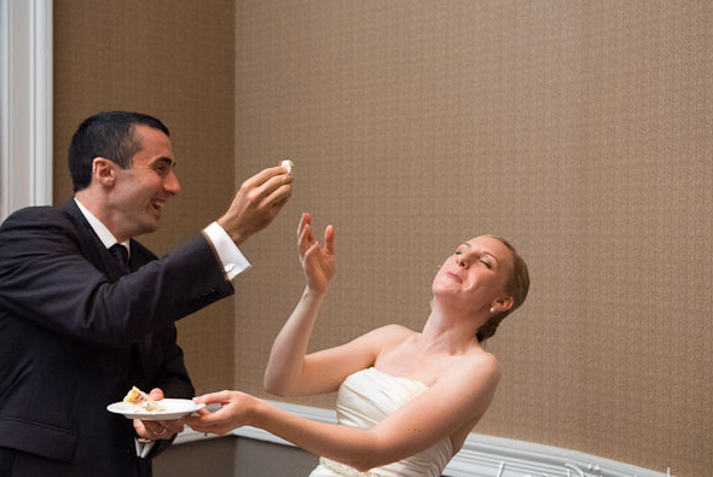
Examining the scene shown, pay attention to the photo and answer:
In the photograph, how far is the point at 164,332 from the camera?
2.38m

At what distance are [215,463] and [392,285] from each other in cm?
126

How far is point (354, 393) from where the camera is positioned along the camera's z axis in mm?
2240

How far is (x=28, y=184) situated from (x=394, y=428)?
2091 mm

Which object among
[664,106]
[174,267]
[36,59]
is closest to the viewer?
[174,267]

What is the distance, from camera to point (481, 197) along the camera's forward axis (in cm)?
331

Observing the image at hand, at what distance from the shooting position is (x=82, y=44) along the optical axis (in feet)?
11.9

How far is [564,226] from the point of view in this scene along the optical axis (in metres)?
3.06

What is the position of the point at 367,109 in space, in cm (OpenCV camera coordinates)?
(5, -54, 372)

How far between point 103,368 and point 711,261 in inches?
69.4

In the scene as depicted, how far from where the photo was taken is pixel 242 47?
421cm

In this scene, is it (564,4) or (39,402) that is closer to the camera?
(39,402)

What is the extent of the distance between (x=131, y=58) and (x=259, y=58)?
0.62m

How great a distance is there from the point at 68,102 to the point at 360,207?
1247 mm

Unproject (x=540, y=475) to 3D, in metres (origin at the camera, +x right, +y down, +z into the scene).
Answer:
(0.64, 0.82, 3.07)

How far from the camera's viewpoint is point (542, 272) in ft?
10.2

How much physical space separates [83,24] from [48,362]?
1986mm

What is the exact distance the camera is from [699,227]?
2.68 metres

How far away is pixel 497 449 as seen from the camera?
3194 millimetres

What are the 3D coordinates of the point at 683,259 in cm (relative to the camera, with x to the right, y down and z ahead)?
(101, 6, 272)

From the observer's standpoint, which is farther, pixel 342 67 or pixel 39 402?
pixel 342 67

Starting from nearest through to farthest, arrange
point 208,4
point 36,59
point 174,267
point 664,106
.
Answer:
1. point 174,267
2. point 664,106
3. point 36,59
4. point 208,4

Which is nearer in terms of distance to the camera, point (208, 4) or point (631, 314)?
point (631, 314)
